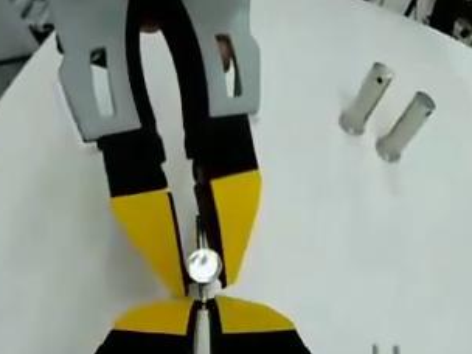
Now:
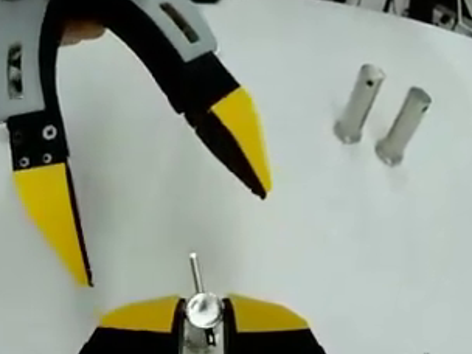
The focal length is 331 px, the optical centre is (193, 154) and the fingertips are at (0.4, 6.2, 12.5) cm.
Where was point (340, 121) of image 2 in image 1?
[346, 113]
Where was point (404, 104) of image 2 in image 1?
[408, 106]
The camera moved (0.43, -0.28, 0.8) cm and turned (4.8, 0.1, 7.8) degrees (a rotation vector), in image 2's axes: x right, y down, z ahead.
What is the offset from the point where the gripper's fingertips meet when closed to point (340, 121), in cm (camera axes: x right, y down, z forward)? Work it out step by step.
In image 1: (346, 113)
Lens distortion: too large to triangulate
Depth ≈ 24.9 cm
Right of the camera ≈ 12.0 cm
Down from the camera ≈ -2.6 cm
Offset = (right, down, depth) - fingertips = (12.0, -2.6, 24.9) - (0.4, 6.2, 12.5) = (11.6, -8.8, 12.4) cm
Between the fingers? no
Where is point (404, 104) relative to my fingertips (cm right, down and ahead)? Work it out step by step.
In image 1: (408, 106)
Lens distortion: too large to triangulate
Depth ≈ 20.5 cm
Right of the camera ≈ 15.5 cm
Down from the camera ≈ -3.6 cm
Offset = (right, down, depth) - fingertips = (15.5, -3.6, 20.5) - (0.4, 6.2, 12.5) = (15.1, -9.8, 8.0) cm
Between the fingers? no
